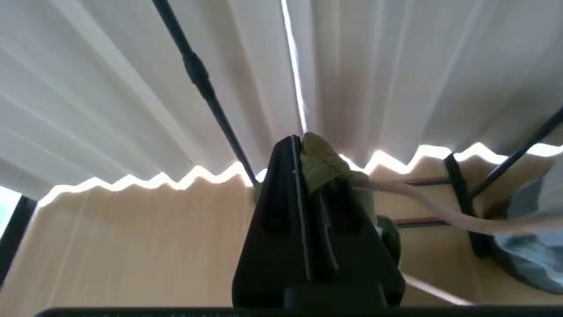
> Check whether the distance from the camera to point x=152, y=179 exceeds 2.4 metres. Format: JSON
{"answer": false}
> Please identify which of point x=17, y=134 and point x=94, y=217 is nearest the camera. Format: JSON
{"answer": "point x=17, y=134"}
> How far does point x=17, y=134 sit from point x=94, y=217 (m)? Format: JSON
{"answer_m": 0.53}
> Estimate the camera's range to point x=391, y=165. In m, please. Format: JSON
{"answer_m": 1.21}
